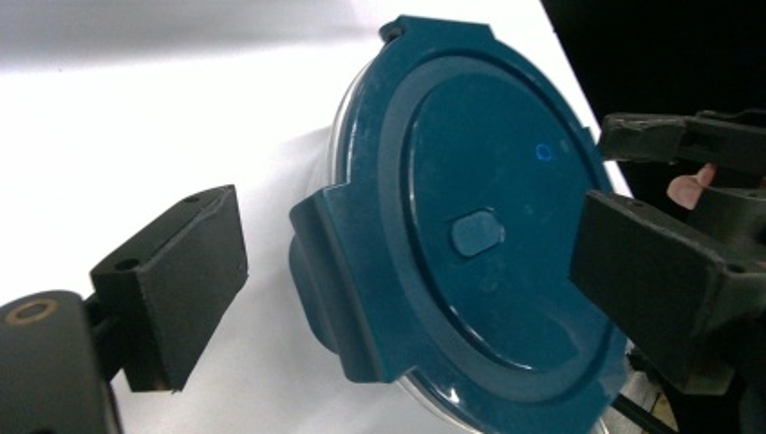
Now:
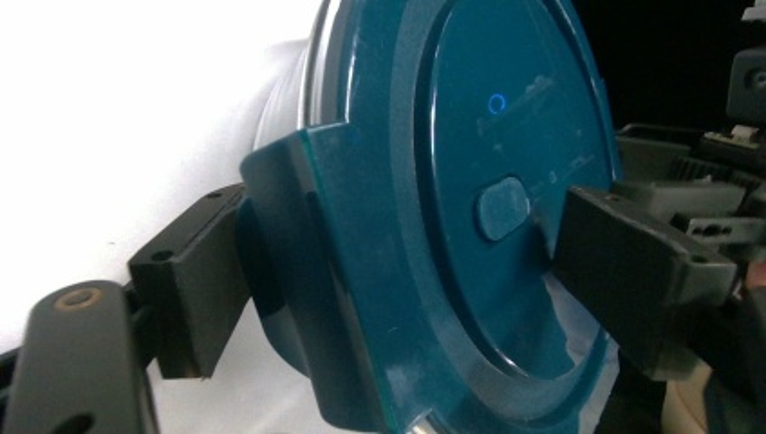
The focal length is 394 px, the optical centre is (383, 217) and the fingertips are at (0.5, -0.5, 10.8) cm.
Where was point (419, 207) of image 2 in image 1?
[405, 235]
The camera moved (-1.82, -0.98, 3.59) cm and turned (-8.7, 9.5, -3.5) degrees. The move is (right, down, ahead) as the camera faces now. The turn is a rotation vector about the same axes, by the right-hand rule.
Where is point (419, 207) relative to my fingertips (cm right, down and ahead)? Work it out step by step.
Match in image 1: (405, 235)
Lens distortion: small
Without the rotation = (405, 235) rotated by (8.7, -9.5, 3.5) degrees = (340, 174)
Disparity in x = 340 − 419 = -79 px
Pixels from centre = 340 − 383 = -43 px
Depth = (focal length × move right − pixels from centre × move ahead) / disparity = (394 × (-1.82) − (-43) × 3.59) / (-79) = (-717.08 − (-154.37)) / (-79) = -562.71 / (-79) = 7.1 cm
Right of the camera = (x − centre x) × depth / focal length = (419 − 383) × 7.1 / 394 = 0.6 cm
Down from the camera = (y − centre y) × depth / focal length = (207 − 217) × 7.1 / 394 = -0.2 cm
From the fingertips = (right, down, depth) − fingertips = (0.6, -0.2, 7.1) − (0.5, -0.5, 10.8) = (0.1, 0.3, -3.7) cm
If I closed now, would that point be between the fingertips? maybe
